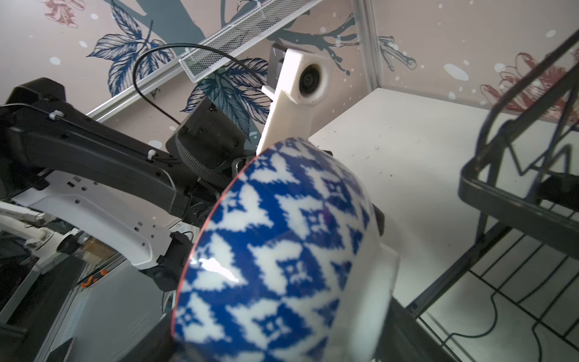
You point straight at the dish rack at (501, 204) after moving 4 inches to the right and 1 inch up.
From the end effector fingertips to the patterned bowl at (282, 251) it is 2 inches.
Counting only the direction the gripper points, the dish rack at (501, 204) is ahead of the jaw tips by 1 inch.
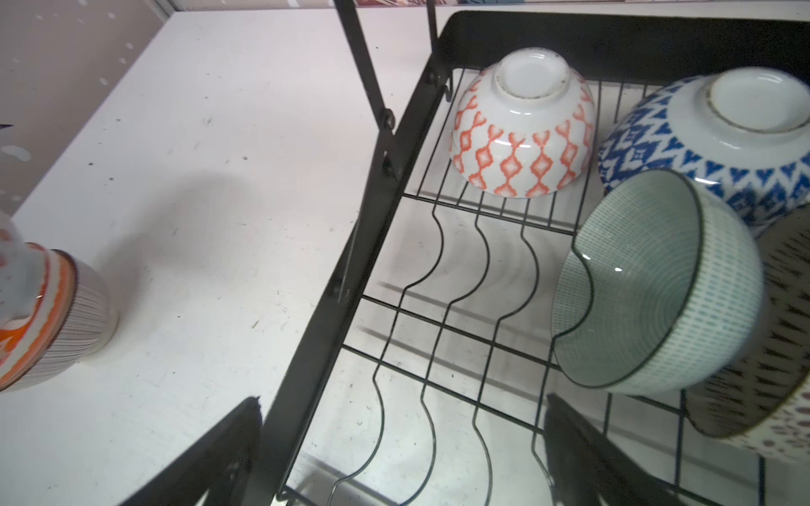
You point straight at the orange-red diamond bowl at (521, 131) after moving 3 inches to the right and 3 inches up.
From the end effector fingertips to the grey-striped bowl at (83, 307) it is 12 inches.
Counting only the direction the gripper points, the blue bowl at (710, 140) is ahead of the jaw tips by 4 inches.
